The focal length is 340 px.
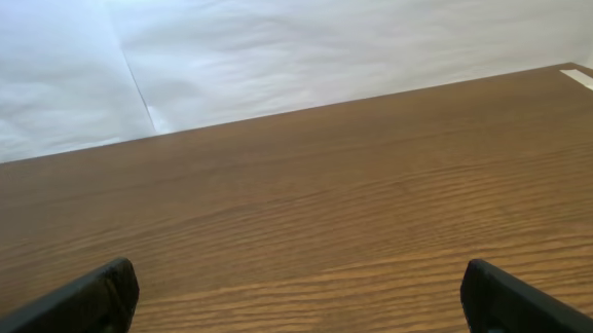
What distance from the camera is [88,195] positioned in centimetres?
49.7

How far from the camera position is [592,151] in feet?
1.33

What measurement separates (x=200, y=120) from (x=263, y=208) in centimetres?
30.1

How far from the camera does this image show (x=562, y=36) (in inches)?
23.91

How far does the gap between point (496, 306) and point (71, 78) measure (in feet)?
2.25

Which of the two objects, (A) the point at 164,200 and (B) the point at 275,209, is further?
(A) the point at 164,200

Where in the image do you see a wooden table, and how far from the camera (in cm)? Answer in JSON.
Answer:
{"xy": [332, 220], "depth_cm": 37.3}

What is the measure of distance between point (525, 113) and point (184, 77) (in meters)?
0.55

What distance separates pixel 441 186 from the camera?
0.39 metres

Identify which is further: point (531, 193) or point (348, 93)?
point (348, 93)

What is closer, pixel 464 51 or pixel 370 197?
pixel 370 197

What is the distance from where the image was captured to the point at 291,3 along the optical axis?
1.775 ft

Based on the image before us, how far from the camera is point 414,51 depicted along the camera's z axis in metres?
0.60

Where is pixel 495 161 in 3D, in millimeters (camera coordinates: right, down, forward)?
(249, -6, 417)

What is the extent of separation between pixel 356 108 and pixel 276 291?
1.296 ft

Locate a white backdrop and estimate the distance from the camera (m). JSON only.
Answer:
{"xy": [332, 44], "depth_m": 0.581}

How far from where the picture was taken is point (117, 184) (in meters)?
0.51

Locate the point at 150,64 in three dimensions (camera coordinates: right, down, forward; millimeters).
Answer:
(-248, -174, 574)

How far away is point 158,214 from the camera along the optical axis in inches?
16.98
